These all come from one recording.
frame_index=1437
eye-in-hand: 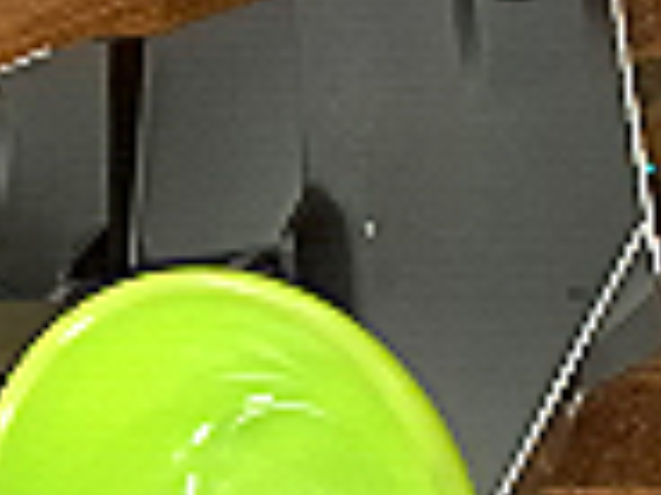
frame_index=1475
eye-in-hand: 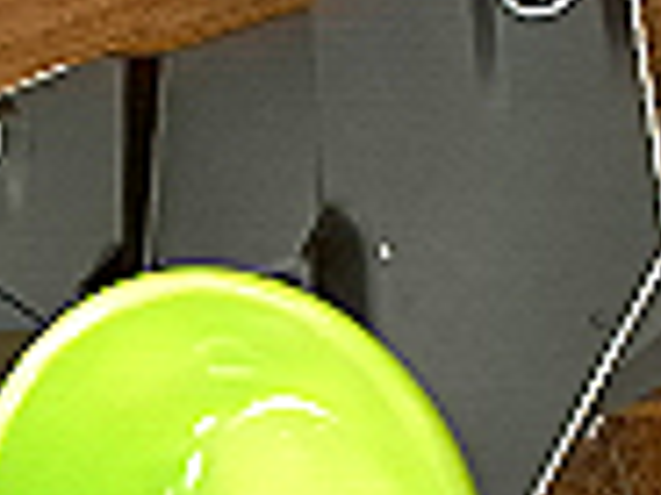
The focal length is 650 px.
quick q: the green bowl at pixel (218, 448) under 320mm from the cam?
Yes
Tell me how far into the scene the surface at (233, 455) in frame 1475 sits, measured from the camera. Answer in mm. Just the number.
161
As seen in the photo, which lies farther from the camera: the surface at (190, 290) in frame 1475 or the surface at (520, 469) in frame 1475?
surface at (520, 469) in frame 1475
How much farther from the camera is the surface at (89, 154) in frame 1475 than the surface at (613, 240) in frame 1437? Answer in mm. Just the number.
213
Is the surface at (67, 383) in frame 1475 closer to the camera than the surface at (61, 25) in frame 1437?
Yes
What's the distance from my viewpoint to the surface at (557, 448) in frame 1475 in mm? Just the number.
378
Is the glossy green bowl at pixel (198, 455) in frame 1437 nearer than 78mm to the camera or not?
No
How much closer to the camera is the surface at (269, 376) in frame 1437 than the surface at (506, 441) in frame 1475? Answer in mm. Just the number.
234
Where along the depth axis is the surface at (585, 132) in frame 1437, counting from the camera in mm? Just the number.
407
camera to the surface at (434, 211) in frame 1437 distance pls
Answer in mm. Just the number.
440
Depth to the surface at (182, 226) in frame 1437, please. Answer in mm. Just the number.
572
